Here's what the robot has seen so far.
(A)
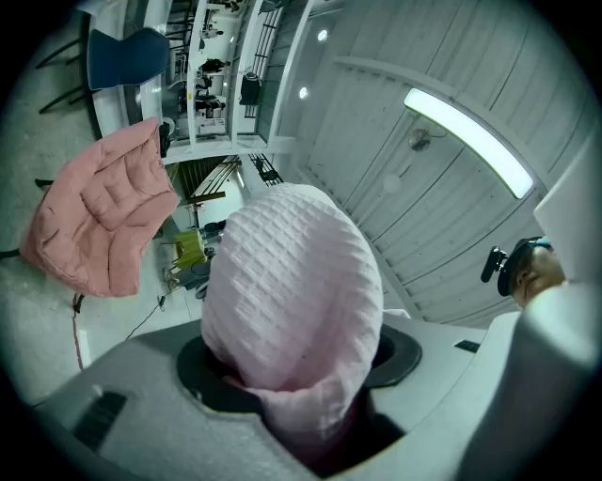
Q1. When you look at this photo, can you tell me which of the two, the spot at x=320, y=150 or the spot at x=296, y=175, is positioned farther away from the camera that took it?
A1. It would be the spot at x=296, y=175.

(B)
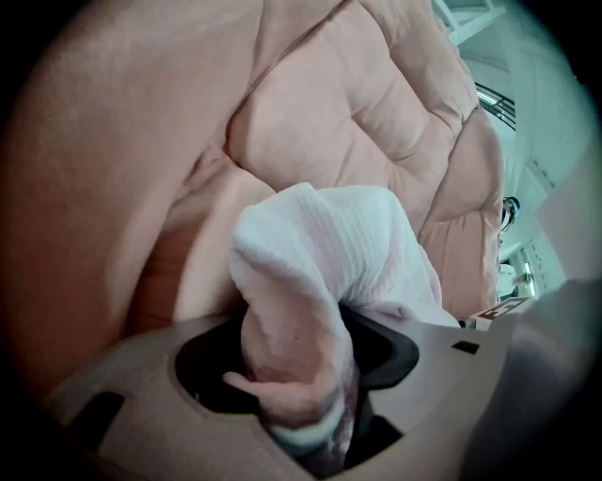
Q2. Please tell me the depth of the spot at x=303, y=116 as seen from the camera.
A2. It's roughly 0.11 m from the lens.

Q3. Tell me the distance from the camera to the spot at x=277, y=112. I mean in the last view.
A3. It's 0.10 m away.

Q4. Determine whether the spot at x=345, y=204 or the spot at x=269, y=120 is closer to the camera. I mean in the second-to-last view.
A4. It looks like the spot at x=269, y=120 is nearer.

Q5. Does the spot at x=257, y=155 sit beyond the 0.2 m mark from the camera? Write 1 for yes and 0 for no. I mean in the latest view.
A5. 0

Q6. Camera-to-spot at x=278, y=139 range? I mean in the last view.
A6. The depth is 0.11 m.

